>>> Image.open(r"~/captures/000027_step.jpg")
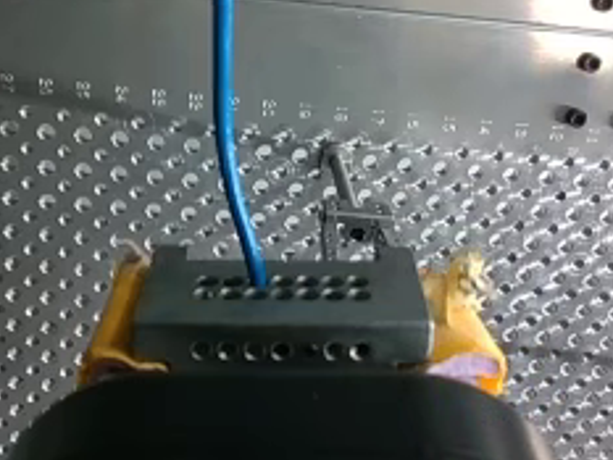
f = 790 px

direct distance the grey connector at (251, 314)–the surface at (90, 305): 0.374 m
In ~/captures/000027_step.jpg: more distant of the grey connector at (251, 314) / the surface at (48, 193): The surface at (48, 193)
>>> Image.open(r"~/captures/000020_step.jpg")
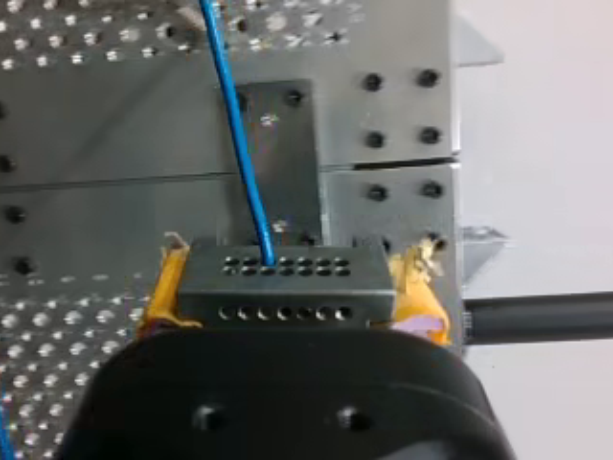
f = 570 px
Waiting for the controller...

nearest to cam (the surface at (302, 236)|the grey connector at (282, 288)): The grey connector at (282, 288)
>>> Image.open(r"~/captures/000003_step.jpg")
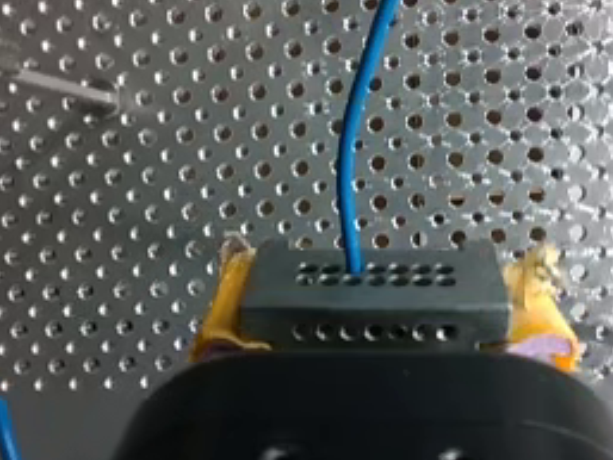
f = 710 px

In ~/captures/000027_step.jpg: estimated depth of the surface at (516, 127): 0.441 m
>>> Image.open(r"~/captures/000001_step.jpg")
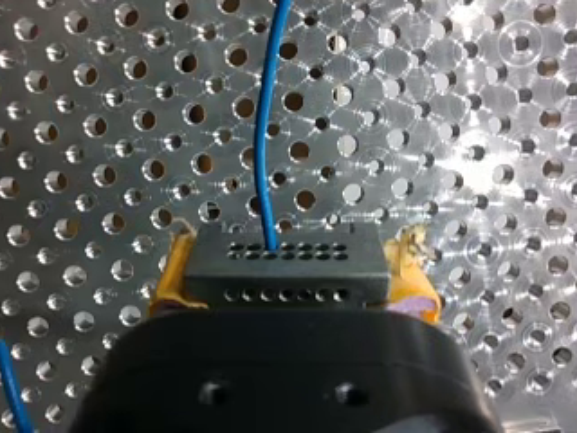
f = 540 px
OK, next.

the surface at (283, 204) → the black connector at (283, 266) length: 0.115 m
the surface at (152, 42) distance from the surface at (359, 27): 0.083 m
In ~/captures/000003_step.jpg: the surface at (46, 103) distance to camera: 0.394 m
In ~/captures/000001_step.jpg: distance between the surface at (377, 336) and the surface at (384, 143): 0.154 m
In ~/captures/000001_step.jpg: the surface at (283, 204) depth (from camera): 0.227 m
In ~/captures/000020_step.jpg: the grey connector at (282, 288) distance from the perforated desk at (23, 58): 0.274 m
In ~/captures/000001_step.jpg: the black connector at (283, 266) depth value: 0.113 m
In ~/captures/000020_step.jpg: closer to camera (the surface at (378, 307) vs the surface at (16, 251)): The surface at (378, 307)
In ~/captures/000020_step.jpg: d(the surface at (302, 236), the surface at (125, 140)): 0.114 m
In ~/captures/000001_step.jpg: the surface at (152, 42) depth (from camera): 0.218 m
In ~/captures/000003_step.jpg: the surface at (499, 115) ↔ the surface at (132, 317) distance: 0.221 m
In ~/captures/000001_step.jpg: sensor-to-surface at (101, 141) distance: 0.223 m
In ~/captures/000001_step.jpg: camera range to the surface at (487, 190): 0.226 m
